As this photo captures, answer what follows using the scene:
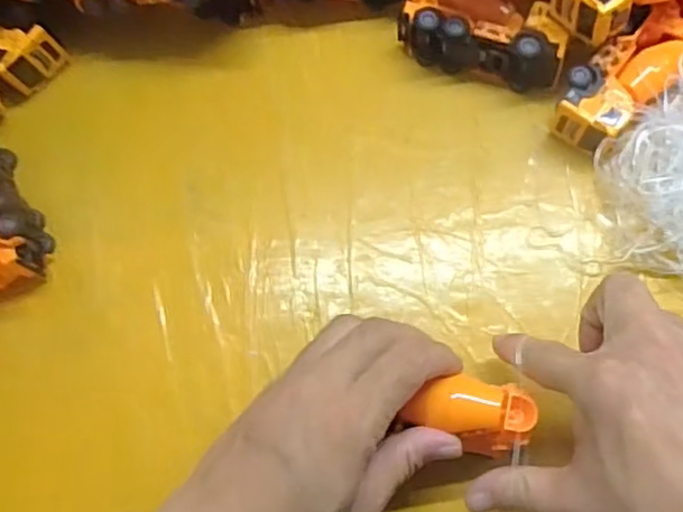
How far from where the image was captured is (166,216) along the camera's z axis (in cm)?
44.7

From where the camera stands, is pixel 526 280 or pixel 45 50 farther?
pixel 45 50

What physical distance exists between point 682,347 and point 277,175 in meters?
0.257

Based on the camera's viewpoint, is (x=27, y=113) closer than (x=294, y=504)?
No

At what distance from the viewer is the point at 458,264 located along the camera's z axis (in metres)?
0.419

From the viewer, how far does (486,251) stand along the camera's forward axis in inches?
16.58

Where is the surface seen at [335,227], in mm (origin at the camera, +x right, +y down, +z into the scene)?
(-2, -16, 433)

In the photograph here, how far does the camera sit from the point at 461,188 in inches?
17.05

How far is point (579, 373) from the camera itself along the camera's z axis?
302 mm

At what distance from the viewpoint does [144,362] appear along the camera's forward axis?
1.374 ft

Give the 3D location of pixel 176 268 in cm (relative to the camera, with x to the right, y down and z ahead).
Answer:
(-9.6, 0.8, 43.6)

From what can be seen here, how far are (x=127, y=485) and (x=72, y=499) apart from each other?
0.093ft

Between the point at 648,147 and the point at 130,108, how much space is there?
1.044ft

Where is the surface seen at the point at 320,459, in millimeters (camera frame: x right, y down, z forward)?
(-9, 88, 305)

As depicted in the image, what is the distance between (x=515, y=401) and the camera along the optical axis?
1.104ft

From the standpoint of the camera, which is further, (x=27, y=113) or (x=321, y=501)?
(x=27, y=113)

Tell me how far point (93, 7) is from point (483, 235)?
0.895 feet

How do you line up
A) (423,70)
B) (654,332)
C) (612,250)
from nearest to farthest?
(654,332) → (612,250) → (423,70)

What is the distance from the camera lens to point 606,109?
1.336 ft

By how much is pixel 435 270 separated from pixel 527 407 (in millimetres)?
110

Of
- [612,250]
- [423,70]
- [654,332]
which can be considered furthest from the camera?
[423,70]

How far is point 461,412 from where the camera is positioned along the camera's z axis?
34.1 centimetres

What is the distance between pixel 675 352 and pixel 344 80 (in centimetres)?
27.2
